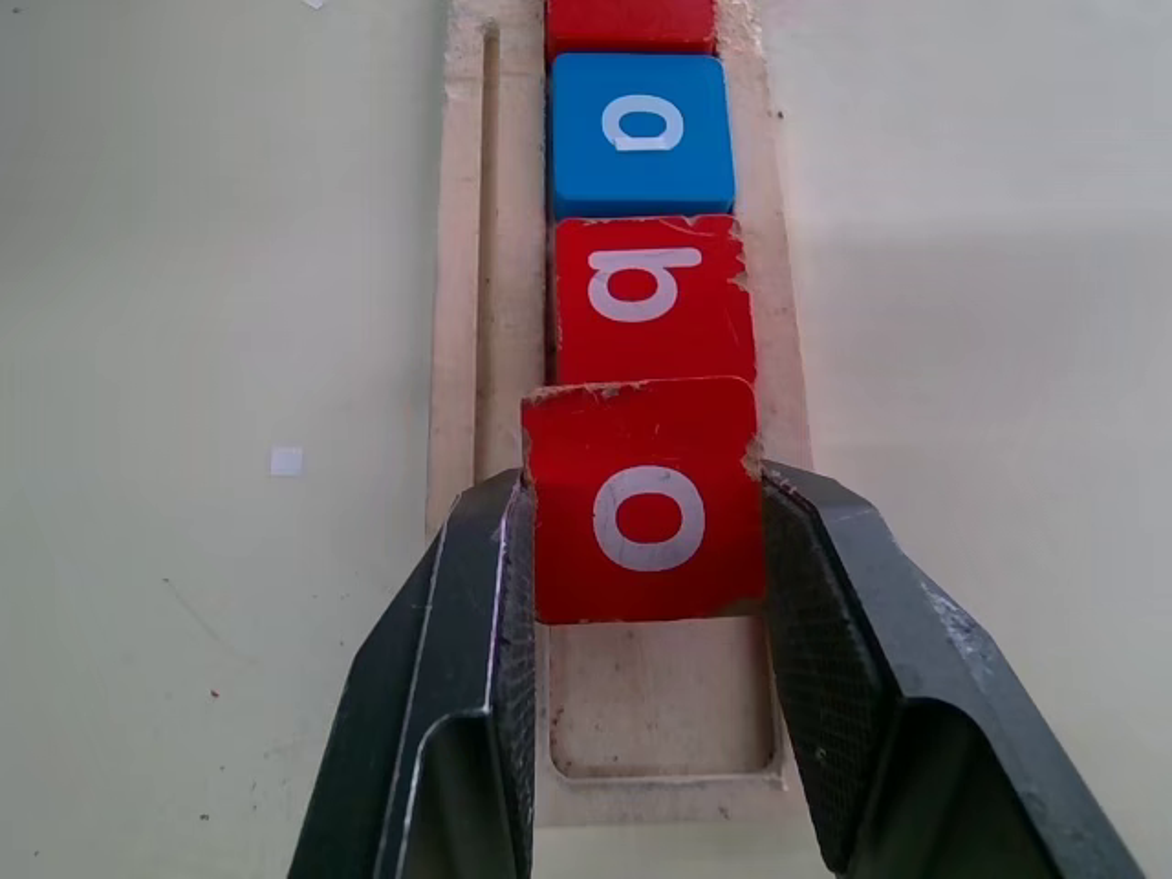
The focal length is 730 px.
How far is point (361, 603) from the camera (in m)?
0.11
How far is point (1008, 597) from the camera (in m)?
0.11
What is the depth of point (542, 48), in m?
0.13
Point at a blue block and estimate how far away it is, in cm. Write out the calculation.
Location: (641, 156)
Opposite edges: (552, 136), (728, 131)
Size in pixels = √((728 − 552)² + (136 − 131)²) = 176 px
Real size ≈ 3.0 cm
Depth = focal length × real size / size in pixels = 730 × 3.0 / 176 = 12.4 cm
